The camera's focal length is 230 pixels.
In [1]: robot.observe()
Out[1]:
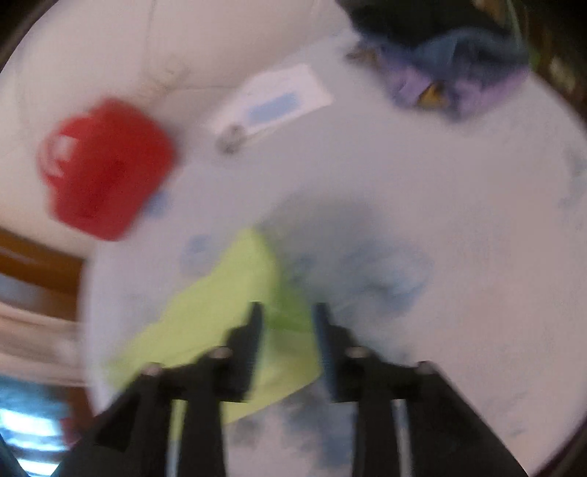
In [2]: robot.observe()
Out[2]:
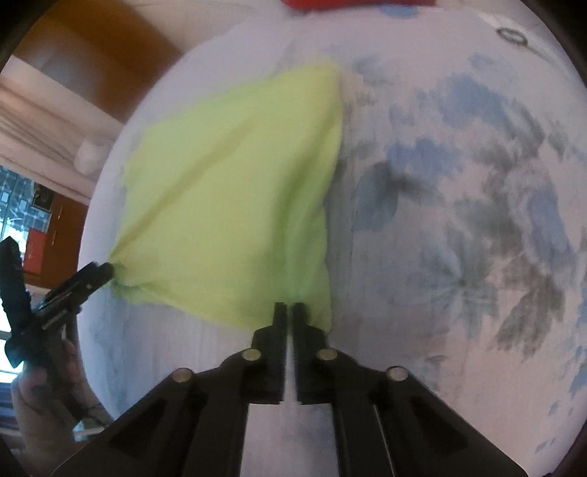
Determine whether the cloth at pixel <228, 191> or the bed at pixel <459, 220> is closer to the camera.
the bed
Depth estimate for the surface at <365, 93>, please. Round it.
roughly 0.19 m
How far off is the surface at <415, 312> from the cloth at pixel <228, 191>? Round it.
roughly 0.19 m
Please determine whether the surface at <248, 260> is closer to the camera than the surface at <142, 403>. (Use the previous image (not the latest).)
no
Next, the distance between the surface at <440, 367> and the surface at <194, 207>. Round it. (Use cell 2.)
roughly 0.26 m
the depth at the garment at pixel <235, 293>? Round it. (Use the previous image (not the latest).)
roughly 0.26 m
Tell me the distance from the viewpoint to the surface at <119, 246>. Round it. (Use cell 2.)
roughly 0.27 m
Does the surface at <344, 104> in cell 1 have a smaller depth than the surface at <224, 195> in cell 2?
no
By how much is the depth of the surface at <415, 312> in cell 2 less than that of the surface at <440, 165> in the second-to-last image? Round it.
0.06 m
